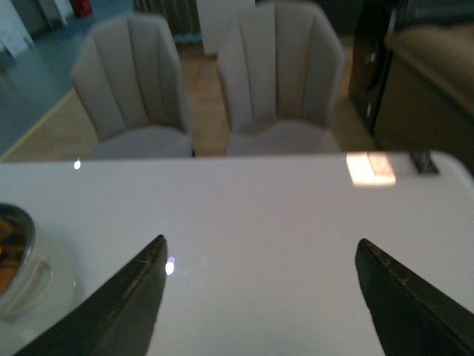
1. so is the pot at [22, 278] left of the tool tip or what
Answer in JSON.
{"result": true}
2. Find how much the pot at [22, 278] is above or below the end effector axis, per the wrist camera. (in inches) Round it. Answer in JSON. Count up as positive.
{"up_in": -8}
3. How far into the scene is the pot at [22, 278], counting from the camera in inches? Round it. Answer in JSON.
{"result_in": 14}
